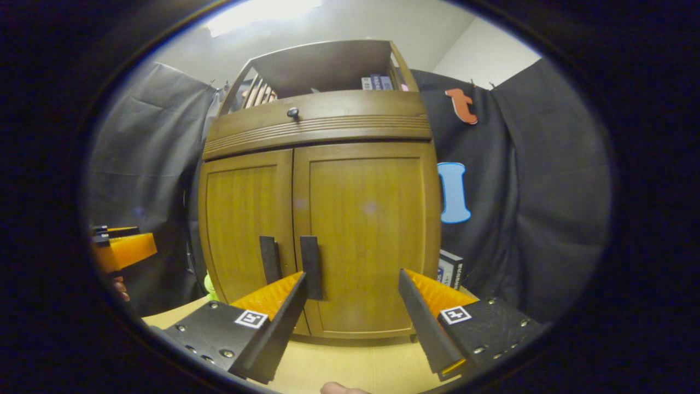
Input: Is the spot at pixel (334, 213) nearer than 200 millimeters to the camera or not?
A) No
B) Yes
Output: A
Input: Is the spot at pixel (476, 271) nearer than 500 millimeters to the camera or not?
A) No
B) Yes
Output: A
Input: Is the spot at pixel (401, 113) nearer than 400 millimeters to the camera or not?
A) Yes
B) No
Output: A
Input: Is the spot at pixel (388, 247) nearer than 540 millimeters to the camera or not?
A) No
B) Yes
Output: B
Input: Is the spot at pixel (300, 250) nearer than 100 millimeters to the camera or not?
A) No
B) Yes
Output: A
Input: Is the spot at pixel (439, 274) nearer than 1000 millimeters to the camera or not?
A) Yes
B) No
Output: A
